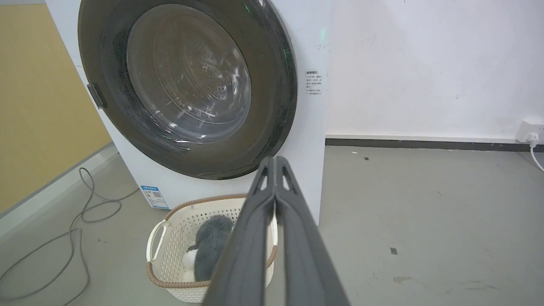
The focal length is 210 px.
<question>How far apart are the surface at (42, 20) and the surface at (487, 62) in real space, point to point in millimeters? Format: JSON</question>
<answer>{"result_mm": 1754}</answer>
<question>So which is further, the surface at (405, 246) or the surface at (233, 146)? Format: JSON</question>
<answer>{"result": "surface at (405, 246)"}</answer>
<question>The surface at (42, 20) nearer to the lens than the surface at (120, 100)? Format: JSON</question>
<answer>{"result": false}</answer>
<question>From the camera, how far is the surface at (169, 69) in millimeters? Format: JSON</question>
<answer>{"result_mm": 494}</answer>
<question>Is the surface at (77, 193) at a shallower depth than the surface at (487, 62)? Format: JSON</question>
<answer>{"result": false}</answer>
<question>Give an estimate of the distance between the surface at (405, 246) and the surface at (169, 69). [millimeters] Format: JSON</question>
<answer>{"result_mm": 792}</answer>
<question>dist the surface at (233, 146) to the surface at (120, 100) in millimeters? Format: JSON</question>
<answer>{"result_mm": 294}</answer>
